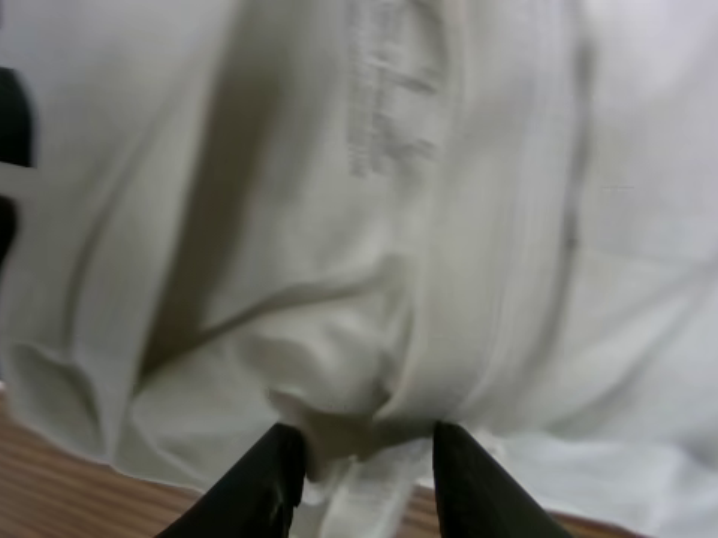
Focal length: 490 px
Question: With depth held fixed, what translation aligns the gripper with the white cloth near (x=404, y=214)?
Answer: right: 6 mm, up: 45 mm

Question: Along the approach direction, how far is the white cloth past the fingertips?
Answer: 6 mm

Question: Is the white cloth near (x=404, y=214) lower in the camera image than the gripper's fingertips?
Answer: no

